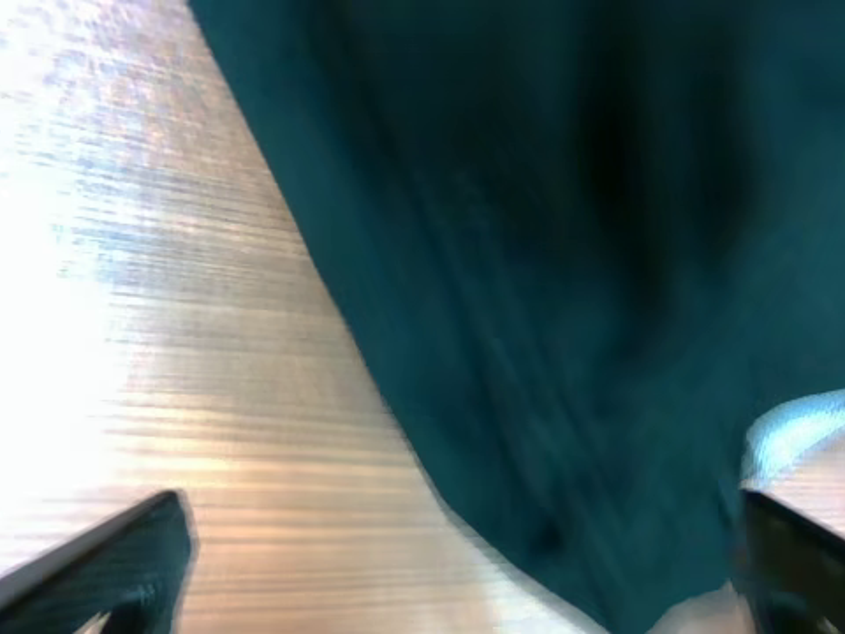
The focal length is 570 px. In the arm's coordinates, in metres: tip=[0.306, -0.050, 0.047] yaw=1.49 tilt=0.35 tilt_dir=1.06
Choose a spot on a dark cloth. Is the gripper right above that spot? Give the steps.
Dark cloth: pixel (631, 256)
Where the gripper would land: (383, 314)
Error right in the picture ≈ 0.071 m
Error up in the picture ≈ 0.006 m
Picture right, in the arm's axes = (cos(yaw), sin(yaw)) = (cos(1.49), sin(1.49)) = (0.081, 0.997)
Picture up, in the arm's axes = (-sin(yaw), cos(yaw)) = (-0.997, 0.081)
Move = error right × picture right + error up × picture up = 0.071 × (0.081, 0.997) + 0.006 × (-0.997, 0.081) = (0.000, 0.071) m
New position = tip + move = (0.306, -0.050) + (0.000, 0.071) = (0.306, 0.021) m
Distance to move = √(0.000² + 0.071²) = 0.071 m
Lined up (within 0.02 m)? 0.071 ≥ 0.02, so no
